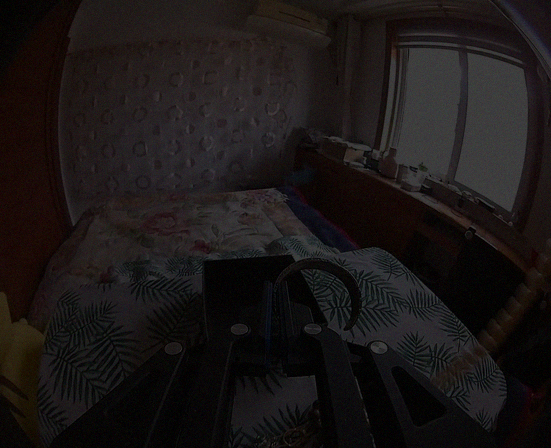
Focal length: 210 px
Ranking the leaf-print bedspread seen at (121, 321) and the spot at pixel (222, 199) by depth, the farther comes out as the spot at pixel (222, 199).
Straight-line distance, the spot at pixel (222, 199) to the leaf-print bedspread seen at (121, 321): 1.1 m.
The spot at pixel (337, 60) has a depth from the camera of 1.7 m.
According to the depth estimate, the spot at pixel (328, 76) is 1.8 m from the camera.
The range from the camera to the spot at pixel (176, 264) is 0.7 m.
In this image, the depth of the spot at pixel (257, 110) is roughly 1.8 m.
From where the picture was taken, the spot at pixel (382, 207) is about 1.3 m away.
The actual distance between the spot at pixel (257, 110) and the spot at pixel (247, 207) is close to 1.2 m.
